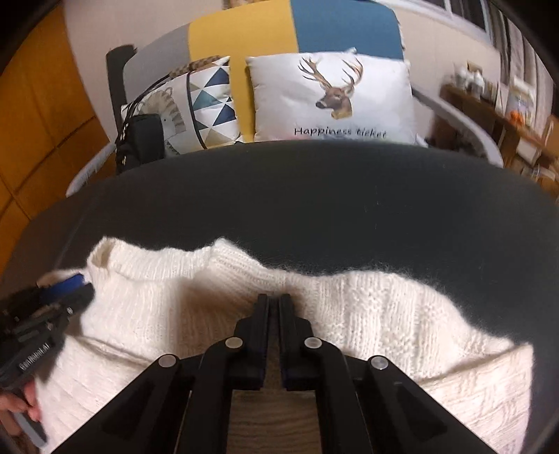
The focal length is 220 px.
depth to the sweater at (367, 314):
10.2 centimetres.
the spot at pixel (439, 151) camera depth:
19.7 centimetres.
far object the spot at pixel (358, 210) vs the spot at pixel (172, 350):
The spot at pixel (358, 210).
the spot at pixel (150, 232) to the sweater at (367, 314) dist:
19.1 centimetres.
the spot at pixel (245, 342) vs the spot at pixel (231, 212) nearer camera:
The spot at pixel (245, 342).
